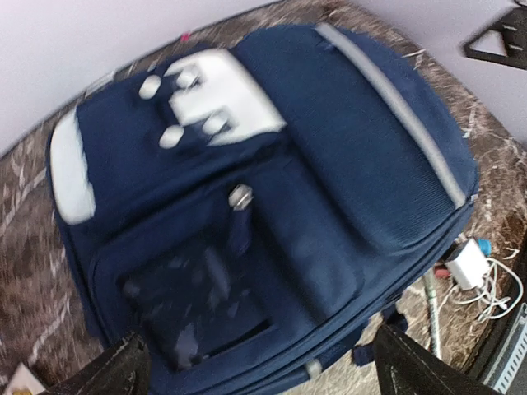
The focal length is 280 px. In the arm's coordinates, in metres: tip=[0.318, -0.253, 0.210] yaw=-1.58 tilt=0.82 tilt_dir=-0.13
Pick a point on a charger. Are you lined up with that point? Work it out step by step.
Charger: at (467, 265)
Going straight down, the gripper lands at: (247, 332)
Offset right in the picture ~ 0.291 m
Offset up in the picture ~ 0.041 m
Picture right, in the arm's axes = (cos(yaw), sin(yaw)) = (cos(-1.58), sin(-1.58)) = (-0.009, -1.000)
Picture up, in the arm's axes = (-sin(yaw), cos(yaw)) = (1.000, -0.009)
Move = offset right * picture right + offset up * picture up = 0.291 * (-0.009, -1.000) + 0.041 * (1.000, -0.009) = (0.038, -0.291) m
New position = tip + move = (0.318, -0.253) + (0.038, -0.291) = (0.356, -0.544) m
Distance to move = sqrt(0.038**2 + (-0.291)**2) = 0.293 m
Lined up (within 0.02 m)? 0.293 >= 0.02, so no
